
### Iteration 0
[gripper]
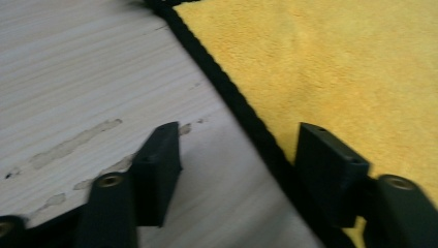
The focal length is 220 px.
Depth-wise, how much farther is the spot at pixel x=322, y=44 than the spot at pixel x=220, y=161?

Around 43 mm.

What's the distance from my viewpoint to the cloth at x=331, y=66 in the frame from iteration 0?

Around 142 mm.


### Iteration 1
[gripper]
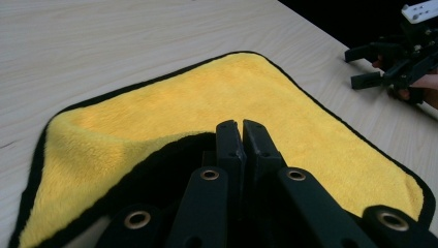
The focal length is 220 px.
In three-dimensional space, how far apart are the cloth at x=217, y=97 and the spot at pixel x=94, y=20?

Around 183 mm.

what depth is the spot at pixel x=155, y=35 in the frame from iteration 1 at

Around 296 mm.

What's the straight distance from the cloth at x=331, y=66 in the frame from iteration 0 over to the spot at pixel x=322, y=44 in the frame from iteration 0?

Around 20 mm.

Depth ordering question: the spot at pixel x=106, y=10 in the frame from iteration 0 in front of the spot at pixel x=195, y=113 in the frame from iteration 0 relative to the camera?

No.

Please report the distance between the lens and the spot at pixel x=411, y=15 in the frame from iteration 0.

Around 170 mm.

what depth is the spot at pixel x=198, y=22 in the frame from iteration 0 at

Around 164 mm.

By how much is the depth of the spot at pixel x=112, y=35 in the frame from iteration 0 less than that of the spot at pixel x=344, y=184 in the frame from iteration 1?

71 mm.

